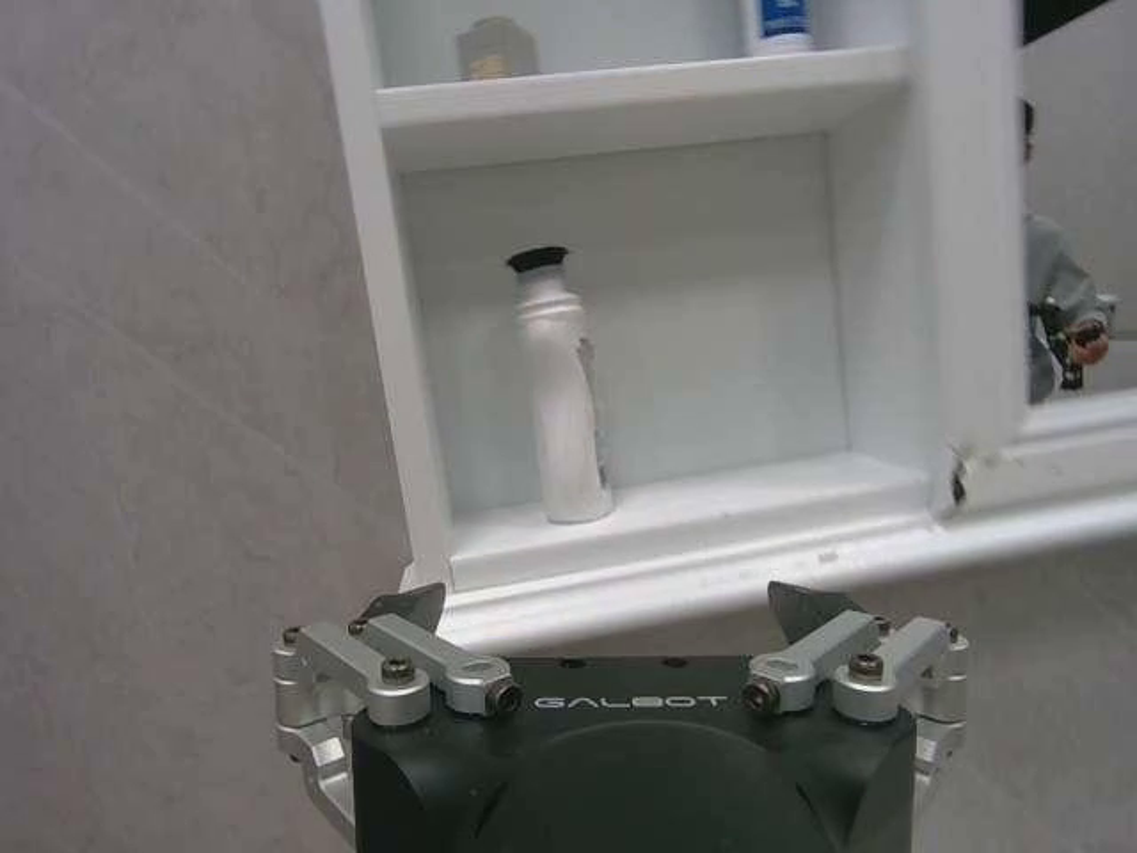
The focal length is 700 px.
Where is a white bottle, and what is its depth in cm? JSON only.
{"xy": [564, 393], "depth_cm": 39.2}
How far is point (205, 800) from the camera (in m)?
0.474
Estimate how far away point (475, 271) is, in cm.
44.7
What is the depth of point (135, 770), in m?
0.467
